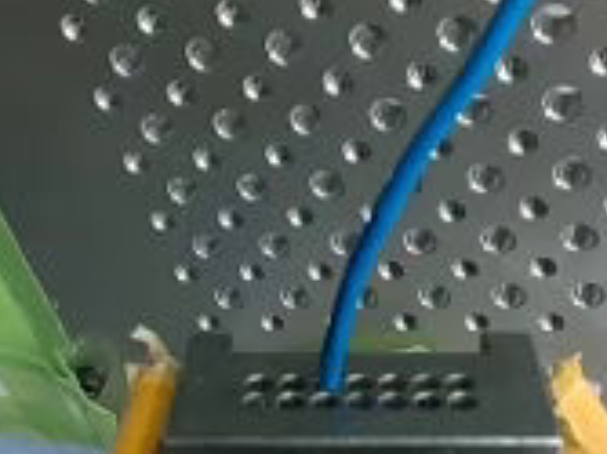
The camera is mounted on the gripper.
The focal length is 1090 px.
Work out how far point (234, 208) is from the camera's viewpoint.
29.3 cm.
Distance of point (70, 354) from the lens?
35.6 cm.
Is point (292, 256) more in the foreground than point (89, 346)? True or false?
True.
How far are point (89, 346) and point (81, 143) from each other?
8.7 cm.
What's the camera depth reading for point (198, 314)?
32.6 cm.
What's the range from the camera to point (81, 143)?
29.0 cm.
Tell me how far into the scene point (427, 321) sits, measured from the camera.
30.5 cm.
